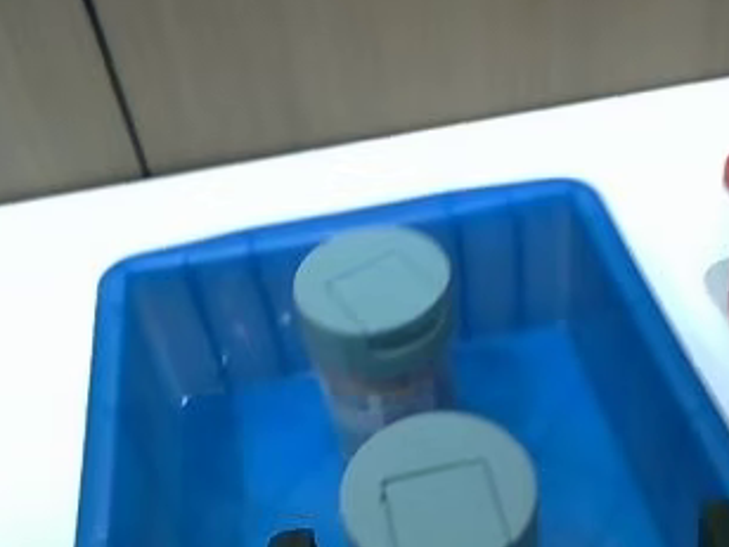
Seen from the camera, the bright blue shallow plastic box at <124, 396> lies at a depth of 11.3 inches.
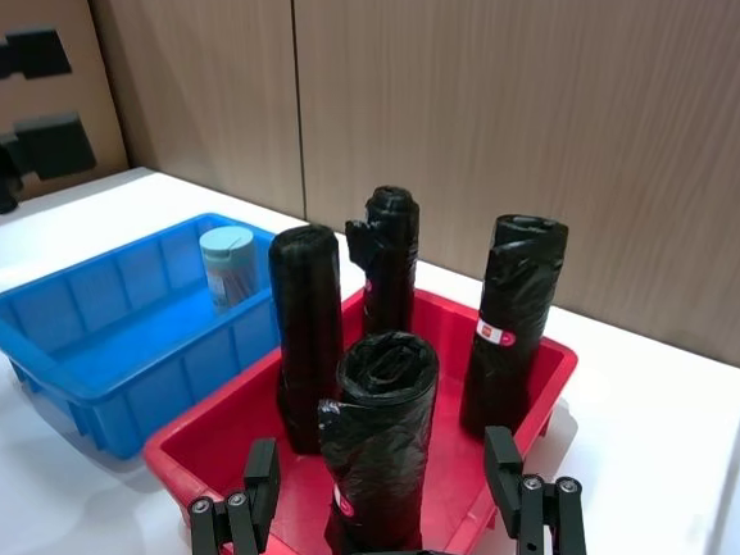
Seen from the camera, the spot at <463, 17> lies at a depth of 18.3 inches.
